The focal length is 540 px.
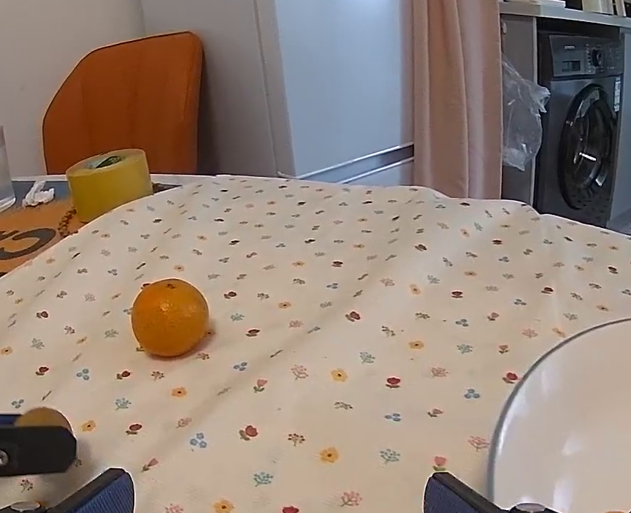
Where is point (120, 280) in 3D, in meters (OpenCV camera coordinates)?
(-0.135, 0.014, 0.363)

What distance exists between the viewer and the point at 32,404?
245 mm

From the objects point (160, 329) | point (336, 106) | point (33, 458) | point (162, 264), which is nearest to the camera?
point (33, 458)

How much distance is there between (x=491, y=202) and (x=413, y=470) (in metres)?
0.280

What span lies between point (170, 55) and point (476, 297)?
3.050 feet

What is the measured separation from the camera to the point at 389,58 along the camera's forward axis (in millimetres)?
1060

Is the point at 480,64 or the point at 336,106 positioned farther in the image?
the point at 480,64

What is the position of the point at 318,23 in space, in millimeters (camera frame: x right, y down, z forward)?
(12, -425, 929)

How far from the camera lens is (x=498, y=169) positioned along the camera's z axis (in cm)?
124.1

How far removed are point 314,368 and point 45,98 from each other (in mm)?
1189

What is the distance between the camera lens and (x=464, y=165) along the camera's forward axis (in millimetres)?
1181

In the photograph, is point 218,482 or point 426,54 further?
point 426,54

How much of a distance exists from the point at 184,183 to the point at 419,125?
71.4 centimetres

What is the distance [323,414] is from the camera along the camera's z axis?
22.8 cm

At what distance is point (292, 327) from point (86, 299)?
5.69 inches

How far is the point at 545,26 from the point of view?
4.467ft

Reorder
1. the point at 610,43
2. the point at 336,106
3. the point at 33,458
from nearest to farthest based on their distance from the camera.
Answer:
the point at 33,458 → the point at 336,106 → the point at 610,43

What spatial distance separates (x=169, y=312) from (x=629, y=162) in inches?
86.09

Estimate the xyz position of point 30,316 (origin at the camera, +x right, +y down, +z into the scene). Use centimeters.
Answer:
(-17.5, 3.2, 30.2)

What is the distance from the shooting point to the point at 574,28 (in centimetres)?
143.3

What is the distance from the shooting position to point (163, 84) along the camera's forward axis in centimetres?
102.4

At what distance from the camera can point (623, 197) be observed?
197.1 centimetres
